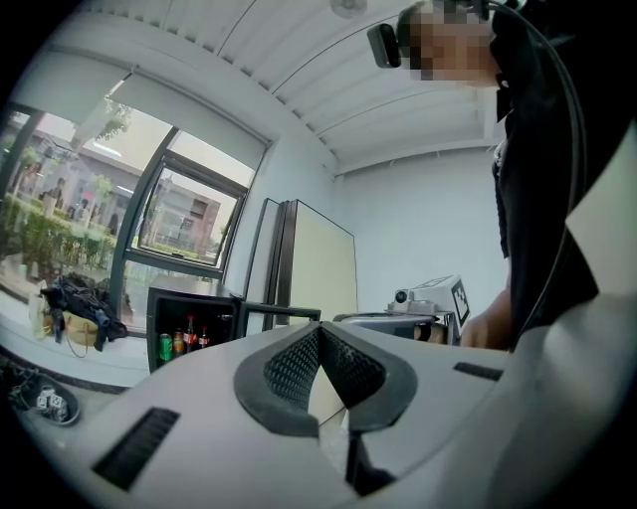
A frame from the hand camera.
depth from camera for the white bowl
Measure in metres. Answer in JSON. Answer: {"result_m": null}
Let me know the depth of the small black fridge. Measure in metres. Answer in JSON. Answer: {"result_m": 0.46}
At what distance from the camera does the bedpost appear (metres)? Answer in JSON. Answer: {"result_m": null}
